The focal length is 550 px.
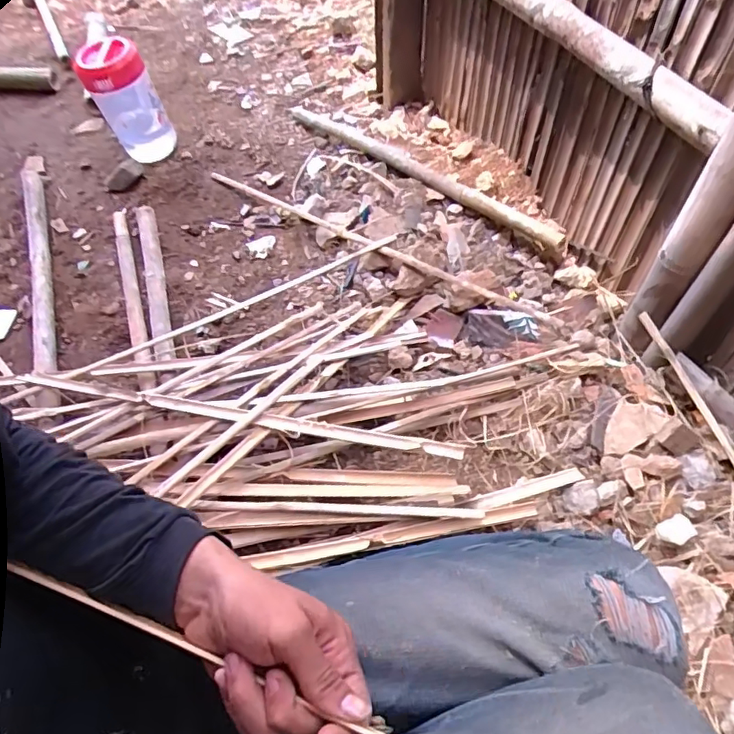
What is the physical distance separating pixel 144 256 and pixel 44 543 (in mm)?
993

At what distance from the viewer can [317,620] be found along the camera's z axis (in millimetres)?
336

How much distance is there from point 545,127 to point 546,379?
0.55 m

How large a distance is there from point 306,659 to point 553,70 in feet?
3.67

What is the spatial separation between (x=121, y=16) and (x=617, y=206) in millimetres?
2215

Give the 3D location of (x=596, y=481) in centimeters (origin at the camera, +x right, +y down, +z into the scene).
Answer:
(36.3, 18.2, 86.4)

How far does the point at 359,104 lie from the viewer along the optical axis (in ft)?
5.30

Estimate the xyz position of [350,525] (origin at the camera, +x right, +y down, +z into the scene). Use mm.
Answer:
(-25, 247, 851)

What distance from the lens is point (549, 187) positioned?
1.15m

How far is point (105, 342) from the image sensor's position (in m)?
1.14

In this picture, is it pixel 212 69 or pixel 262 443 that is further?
pixel 212 69

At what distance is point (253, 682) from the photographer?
315mm

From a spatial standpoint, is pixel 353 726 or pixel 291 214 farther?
pixel 291 214

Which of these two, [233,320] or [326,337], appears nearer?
[326,337]

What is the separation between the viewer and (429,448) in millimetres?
873

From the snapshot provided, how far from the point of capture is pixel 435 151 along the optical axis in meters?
1.37

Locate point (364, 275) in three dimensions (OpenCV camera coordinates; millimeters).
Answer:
(-5, -198, 1181)

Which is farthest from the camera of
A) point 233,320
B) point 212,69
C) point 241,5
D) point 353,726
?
point 241,5

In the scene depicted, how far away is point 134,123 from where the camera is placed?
1.51m

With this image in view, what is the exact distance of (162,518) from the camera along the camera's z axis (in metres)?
0.38

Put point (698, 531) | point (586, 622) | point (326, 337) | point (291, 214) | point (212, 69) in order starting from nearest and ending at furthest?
1. point (586, 622)
2. point (698, 531)
3. point (326, 337)
4. point (291, 214)
5. point (212, 69)

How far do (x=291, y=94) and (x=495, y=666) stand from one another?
5.715ft

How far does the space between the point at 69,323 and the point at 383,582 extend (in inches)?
40.18
